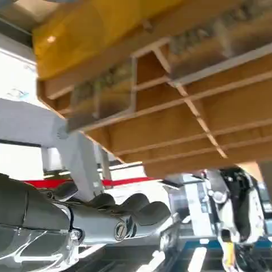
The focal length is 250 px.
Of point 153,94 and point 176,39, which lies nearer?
point 176,39

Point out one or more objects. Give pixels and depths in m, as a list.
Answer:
- box [229, 113]: 0.217 m

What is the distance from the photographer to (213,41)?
124mm

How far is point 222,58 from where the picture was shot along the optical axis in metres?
0.12

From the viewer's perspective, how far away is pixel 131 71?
15.0 cm

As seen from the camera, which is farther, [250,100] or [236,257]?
[236,257]

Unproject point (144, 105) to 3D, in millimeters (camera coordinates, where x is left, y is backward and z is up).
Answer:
(-6, -201, 25)

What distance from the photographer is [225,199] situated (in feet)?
6.01

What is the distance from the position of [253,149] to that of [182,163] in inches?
2.82

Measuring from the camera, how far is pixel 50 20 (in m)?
0.19

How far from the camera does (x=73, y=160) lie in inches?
58.05

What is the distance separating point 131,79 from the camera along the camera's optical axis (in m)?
0.15

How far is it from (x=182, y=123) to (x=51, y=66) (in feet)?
0.42

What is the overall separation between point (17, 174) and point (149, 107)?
11.573 ft

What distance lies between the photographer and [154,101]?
0.20m

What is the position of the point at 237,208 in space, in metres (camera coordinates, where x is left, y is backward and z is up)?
(-0.739, -1.903, -0.535)

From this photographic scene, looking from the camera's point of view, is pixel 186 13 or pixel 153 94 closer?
pixel 186 13

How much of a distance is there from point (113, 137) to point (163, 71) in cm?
11.8
